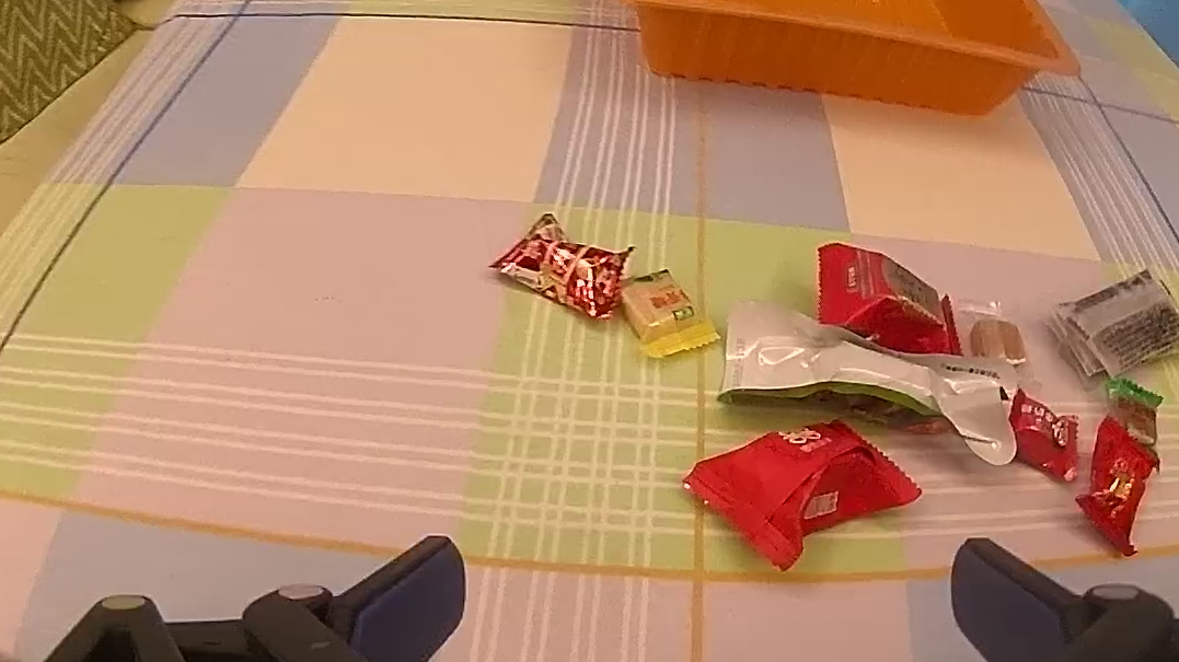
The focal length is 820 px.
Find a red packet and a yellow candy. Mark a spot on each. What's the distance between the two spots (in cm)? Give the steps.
Red packet: at (802, 490), depth ≈ 25.0 cm
Yellow candy: at (665, 313), depth ≈ 30.8 cm
Difference across the image ≈ 7.3 cm
Depth difference = 30.8 − 25.0 = 5.8 cm
Distance = √(difference across the image² + depth difference²) = √(7.3² + 5.8²) = 9.3 cm
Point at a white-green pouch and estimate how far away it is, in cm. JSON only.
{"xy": [842, 368], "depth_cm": 29.1}
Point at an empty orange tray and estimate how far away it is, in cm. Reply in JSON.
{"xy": [832, 33], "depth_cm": 40.7}
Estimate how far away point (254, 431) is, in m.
0.255
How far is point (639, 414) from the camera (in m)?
0.291
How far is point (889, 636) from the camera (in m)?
0.248
